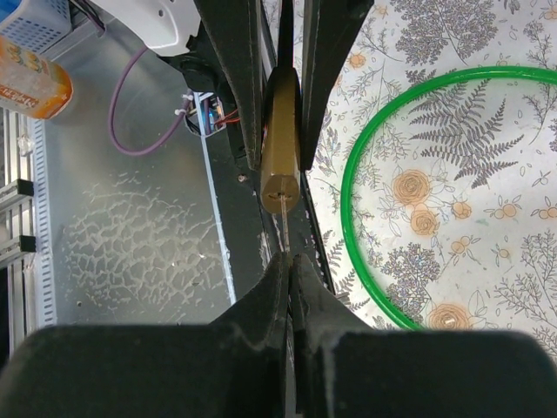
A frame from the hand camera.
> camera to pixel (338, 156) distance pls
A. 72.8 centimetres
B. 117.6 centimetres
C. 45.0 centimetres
C
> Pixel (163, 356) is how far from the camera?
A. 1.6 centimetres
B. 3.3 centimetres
B
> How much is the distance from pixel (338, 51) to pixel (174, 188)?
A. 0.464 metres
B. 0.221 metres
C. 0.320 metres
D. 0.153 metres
A
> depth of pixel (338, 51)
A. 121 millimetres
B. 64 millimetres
A
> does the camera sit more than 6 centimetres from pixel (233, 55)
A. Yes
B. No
A
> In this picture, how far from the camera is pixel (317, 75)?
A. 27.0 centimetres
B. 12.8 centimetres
B
